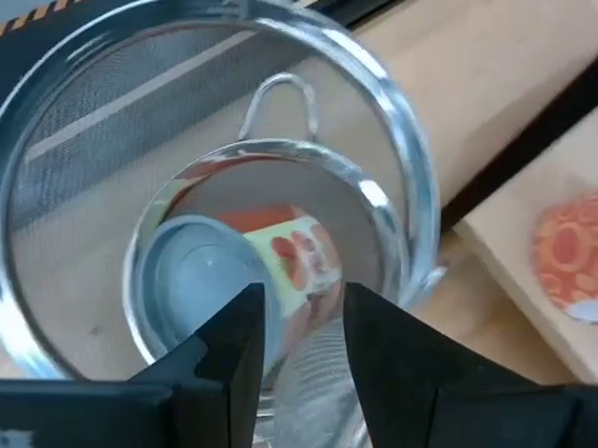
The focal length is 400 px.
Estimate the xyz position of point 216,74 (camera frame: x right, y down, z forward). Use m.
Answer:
(-0.046, -0.083, 0.221)

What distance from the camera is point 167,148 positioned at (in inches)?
8.53

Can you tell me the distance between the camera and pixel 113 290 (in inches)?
7.84

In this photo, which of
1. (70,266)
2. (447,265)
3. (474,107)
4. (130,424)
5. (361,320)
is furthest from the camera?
(474,107)

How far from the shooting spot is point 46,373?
0.138m

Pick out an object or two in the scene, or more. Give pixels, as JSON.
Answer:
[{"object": "red-labelled can", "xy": [224, 269]}]

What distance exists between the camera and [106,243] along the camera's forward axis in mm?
203

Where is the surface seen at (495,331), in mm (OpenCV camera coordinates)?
(109, 61, 234)

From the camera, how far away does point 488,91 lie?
0.897ft

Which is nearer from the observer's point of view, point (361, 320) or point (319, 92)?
point (361, 320)

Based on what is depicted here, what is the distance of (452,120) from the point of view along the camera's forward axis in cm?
26.2

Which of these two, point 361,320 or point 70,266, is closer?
point 361,320

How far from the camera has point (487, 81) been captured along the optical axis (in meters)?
0.275

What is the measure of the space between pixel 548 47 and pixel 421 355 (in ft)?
1.002

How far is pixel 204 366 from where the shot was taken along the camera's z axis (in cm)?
6.1

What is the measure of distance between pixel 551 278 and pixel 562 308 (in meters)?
0.015

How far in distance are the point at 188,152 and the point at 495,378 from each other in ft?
0.631

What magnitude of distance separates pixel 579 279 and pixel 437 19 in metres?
0.191
